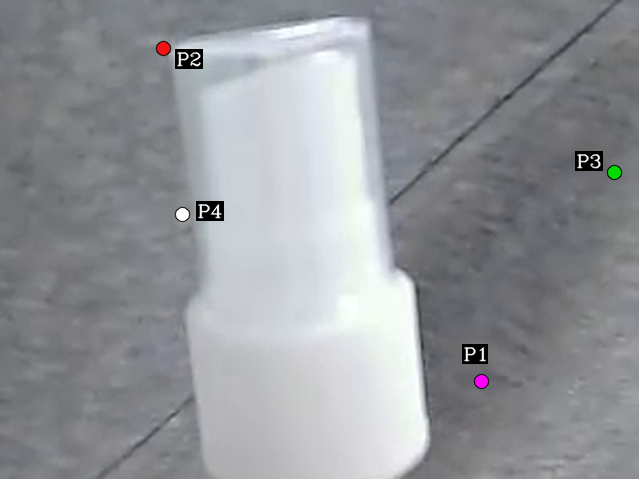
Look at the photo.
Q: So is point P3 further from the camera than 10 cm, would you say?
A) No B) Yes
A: B) Yes
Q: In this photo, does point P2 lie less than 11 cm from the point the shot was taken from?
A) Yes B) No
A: B) No
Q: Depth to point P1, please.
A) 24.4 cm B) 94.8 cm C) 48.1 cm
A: A) 24.4 cm
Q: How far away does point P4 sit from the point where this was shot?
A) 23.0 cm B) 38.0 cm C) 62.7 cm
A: A) 23.0 cm
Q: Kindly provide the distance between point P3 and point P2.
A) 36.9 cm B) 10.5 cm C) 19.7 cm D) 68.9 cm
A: B) 10.5 cm
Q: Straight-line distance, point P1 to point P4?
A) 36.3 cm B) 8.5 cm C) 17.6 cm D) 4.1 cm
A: B) 8.5 cm
